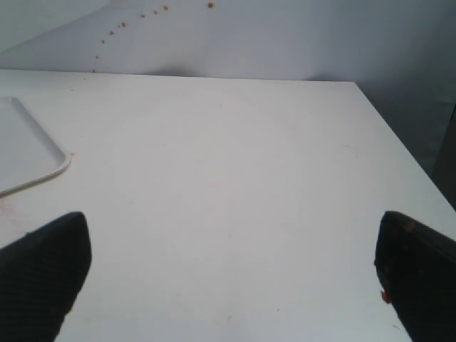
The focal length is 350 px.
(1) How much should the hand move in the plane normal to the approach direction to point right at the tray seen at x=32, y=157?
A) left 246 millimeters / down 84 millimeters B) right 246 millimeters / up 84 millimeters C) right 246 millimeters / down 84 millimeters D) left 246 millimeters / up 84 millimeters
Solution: A
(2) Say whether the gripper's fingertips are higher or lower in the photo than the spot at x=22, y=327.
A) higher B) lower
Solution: A
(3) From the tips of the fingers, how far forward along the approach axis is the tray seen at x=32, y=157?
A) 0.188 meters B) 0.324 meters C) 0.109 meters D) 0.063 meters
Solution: B
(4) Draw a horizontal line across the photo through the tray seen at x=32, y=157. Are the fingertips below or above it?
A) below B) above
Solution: A
